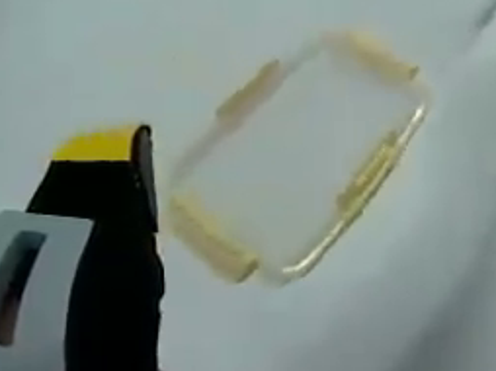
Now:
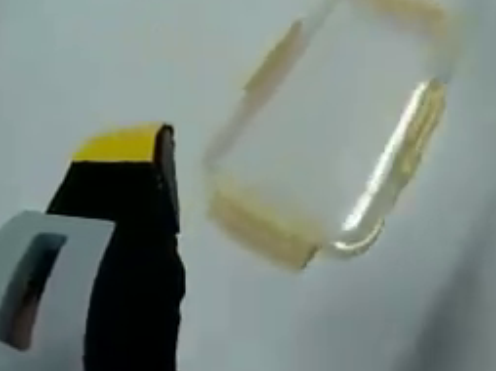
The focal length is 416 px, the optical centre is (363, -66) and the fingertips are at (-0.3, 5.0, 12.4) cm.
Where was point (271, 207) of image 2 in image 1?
[223, 225]
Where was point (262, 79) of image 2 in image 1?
[234, 107]
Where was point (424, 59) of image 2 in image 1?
[394, 112]
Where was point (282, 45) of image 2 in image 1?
[254, 82]
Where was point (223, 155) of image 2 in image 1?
[188, 174]
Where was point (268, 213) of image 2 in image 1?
[218, 229]
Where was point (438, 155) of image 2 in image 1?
[386, 203]
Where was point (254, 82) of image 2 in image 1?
[226, 109]
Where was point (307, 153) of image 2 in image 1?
[266, 181]
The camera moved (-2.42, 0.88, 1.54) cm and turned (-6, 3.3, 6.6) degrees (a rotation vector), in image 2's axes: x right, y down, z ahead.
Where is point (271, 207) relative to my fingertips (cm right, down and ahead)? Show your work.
Match in image 1: (223, 225)
Lens distortion: too large to triangulate
Depth by eye: about 19.0 cm
Right of the camera: about -5.1 cm
Down from the camera: about 15.1 cm
From the fingertips = (right, down, depth) - fingertips = (-5.1, 15.1, 19.0) - (-0.3, 5.0, 12.4) = (-4.8, 10.1, 6.6) cm
Between the fingers? no
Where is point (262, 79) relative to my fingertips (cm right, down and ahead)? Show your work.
Match in image 1: (234, 107)
Lens distortion: too large to triangulate
Depth by eye: about 24.1 cm
Right of the camera: about -6.3 cm
Down from the camera: about 8.9 cm
From the fingertips = (right, down, depth) - fingertips = (-6.3, 8.9, 24.1) - (-0.3, 5.0, 12.4) = (-6.0, 3.9, 11.7) cm
Between the fingers? no
